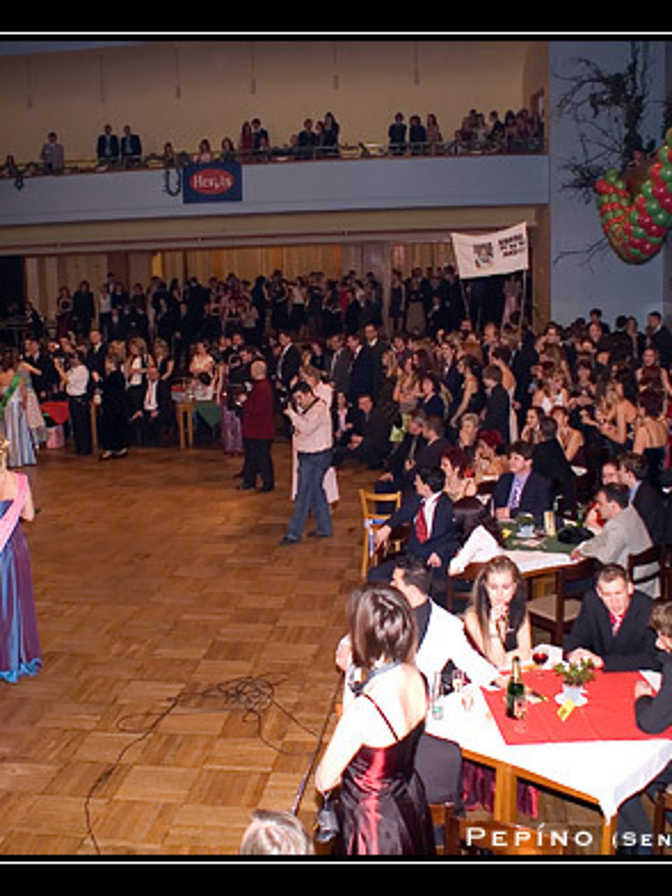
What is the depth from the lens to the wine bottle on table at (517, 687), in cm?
421.9
